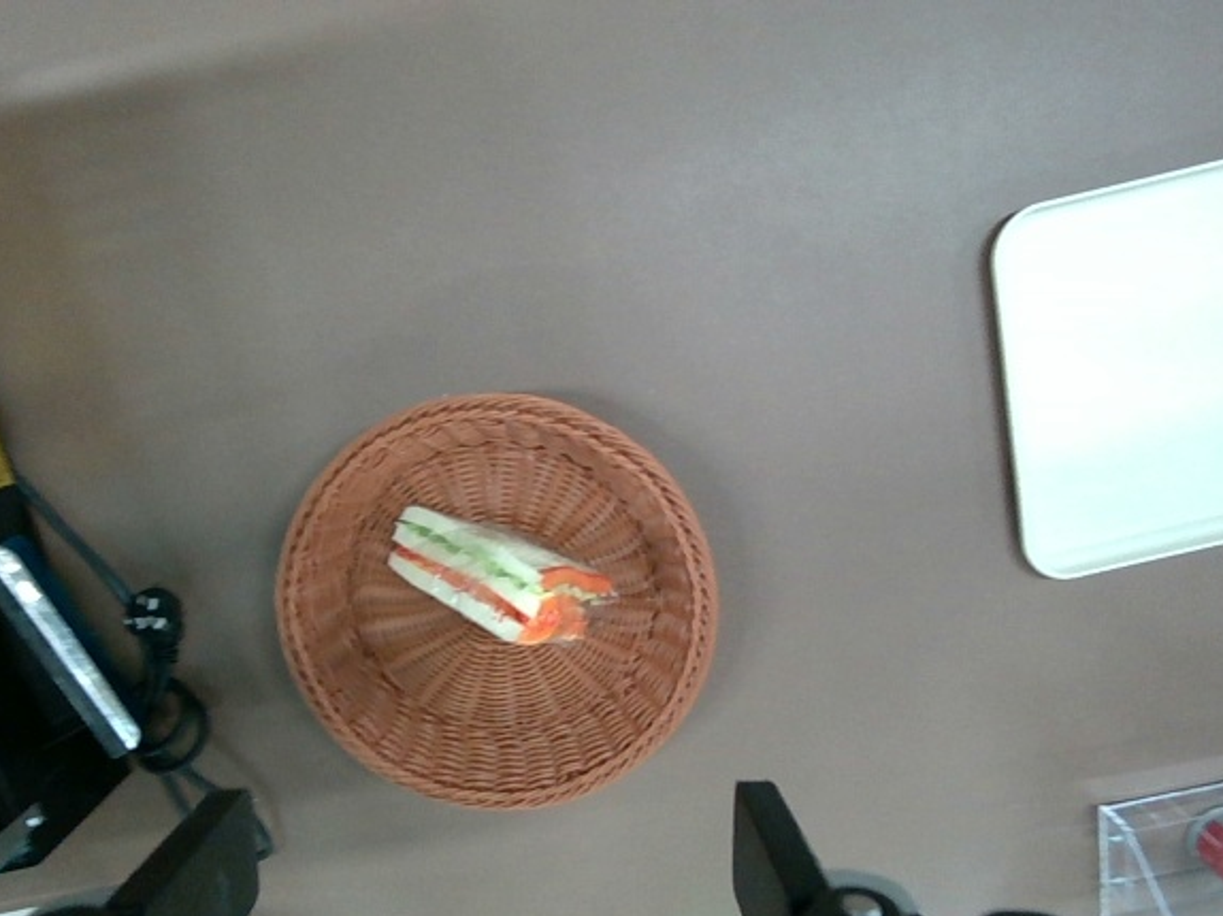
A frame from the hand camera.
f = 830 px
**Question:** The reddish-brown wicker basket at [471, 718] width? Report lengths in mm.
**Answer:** 298 mm.

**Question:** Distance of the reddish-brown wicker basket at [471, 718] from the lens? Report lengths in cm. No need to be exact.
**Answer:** 62 cm.

